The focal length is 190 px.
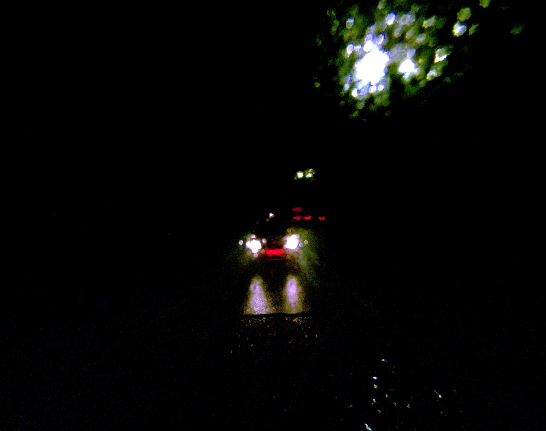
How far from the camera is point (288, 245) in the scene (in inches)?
244

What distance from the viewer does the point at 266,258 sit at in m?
5.82

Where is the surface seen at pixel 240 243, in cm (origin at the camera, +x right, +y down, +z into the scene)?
(-211, 166, 1221)

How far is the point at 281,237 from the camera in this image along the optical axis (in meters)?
5.95

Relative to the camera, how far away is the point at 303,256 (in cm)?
792

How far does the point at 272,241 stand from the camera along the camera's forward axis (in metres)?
6.00

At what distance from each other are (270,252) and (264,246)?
0.31 meters

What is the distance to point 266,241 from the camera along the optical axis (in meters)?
6.33

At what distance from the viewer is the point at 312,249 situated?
9281 mm

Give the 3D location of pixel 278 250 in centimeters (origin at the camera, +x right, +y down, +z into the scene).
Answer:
(13, 101, 589)

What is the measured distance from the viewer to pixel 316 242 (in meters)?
11.5

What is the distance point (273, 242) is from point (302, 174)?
36.5m

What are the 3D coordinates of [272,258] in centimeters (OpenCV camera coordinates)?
(-6, 123, 584)

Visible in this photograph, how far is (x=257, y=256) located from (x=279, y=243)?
77 cm

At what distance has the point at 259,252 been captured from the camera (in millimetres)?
6117

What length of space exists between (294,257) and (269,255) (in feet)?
2.65
